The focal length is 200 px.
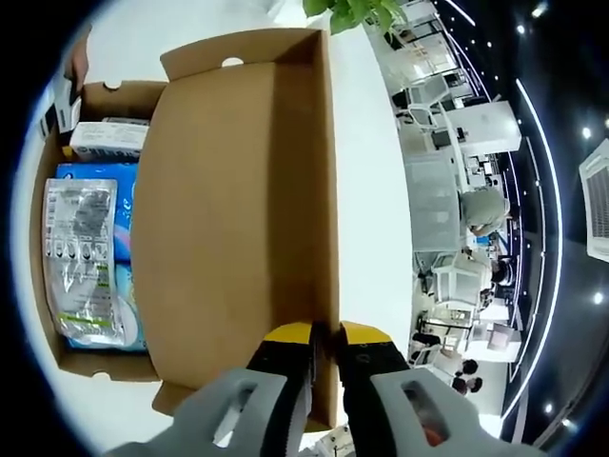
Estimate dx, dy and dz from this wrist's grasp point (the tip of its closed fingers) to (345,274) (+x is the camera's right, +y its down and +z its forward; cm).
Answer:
(4.8, 3.1, 27.6)

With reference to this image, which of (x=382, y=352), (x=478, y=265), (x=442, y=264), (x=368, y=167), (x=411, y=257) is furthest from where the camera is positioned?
(x=442, y=264)

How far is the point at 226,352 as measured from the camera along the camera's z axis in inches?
5.17

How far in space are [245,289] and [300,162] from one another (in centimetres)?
10.0

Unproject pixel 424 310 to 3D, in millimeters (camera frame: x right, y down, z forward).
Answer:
(1735, 1263, 2736)

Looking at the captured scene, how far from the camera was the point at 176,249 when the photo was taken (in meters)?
0.132

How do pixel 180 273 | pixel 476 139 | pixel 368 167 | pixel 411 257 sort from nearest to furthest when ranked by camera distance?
pixel 180 273 → pixel 368 167 → pixel 411 257 → pixel 476 139

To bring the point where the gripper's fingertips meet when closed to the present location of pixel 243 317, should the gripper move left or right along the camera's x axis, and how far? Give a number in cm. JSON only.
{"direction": "left", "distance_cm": 6.6}

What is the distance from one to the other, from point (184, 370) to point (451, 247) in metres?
0.939

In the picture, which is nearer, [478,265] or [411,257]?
[411,257]

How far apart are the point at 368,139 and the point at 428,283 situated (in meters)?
2.177

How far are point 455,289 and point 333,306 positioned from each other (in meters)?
2.217

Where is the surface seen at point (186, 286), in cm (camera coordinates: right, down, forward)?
(-10.3, 4.3, 13.2)

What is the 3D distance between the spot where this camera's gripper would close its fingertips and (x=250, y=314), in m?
0.060

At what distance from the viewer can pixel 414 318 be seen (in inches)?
97.92

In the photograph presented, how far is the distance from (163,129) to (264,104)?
10.5 centimetres

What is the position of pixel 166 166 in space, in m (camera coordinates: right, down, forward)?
(-0.132, -0.058, 0.134)

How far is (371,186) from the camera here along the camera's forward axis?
0.491 meters

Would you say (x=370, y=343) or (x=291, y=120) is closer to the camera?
(x=370, y=343)

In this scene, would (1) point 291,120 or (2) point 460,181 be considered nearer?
(1) point 291,120

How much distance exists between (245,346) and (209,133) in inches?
6.89

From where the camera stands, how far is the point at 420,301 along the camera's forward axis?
2.506m

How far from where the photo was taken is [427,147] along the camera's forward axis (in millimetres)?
2979

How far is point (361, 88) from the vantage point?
517 millimetres

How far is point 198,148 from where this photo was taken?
0.137 m

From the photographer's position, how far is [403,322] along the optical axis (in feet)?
2.000

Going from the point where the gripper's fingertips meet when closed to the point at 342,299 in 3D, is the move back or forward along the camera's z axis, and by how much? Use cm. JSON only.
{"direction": "forward", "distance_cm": 26.5}
